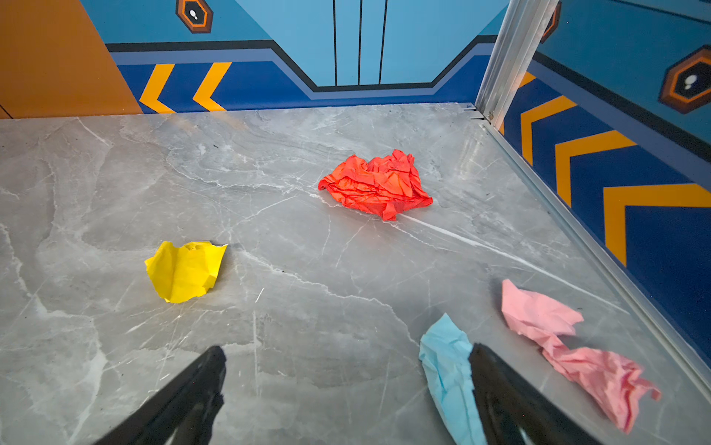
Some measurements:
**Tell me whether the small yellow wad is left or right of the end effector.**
Left.

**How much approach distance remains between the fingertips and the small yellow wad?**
9.0 cm.

